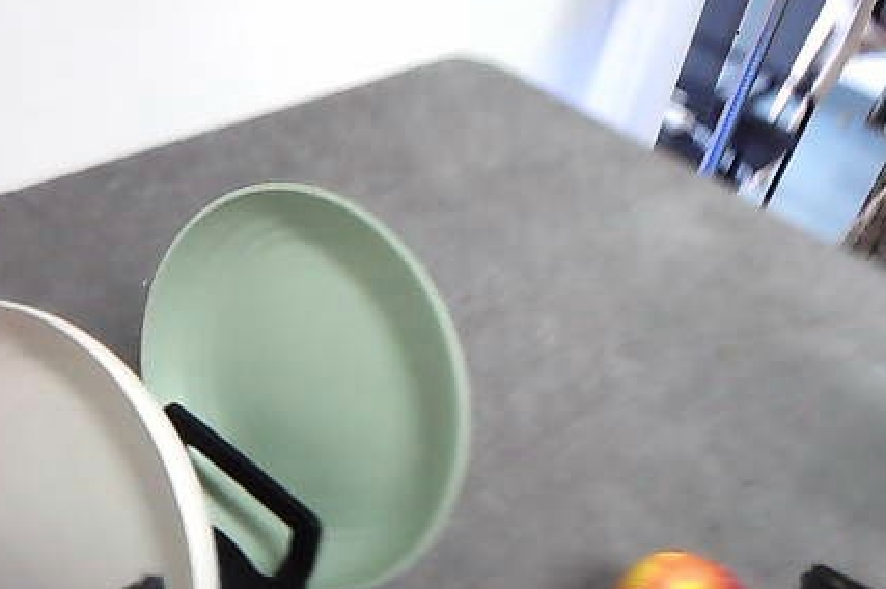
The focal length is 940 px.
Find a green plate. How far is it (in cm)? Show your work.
Position in the image: (297, 328)
Edges: (196, 215), (441, 524)
Apparent size = sqrt((441 - 196)^2 + (524 - 215)^2) = 394 px
Physical size: about 19.6 cm
Depth = focal length * physical size / apparent size = 940 * 19.6 / 394 = 46.8 cm
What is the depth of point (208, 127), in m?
0.817
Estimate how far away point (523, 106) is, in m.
0.973
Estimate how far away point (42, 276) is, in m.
0.634
